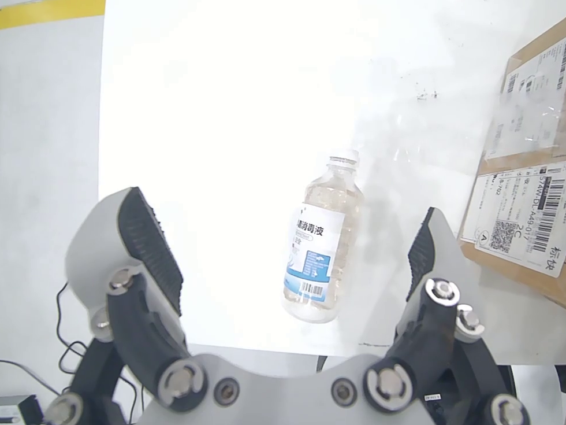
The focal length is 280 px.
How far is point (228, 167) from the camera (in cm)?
34.7
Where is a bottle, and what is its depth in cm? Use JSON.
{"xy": [325, 235], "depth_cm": 26.7}
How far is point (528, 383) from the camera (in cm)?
73.5
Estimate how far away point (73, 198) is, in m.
1.010
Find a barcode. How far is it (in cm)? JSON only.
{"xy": [543, 231], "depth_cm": 20.1}
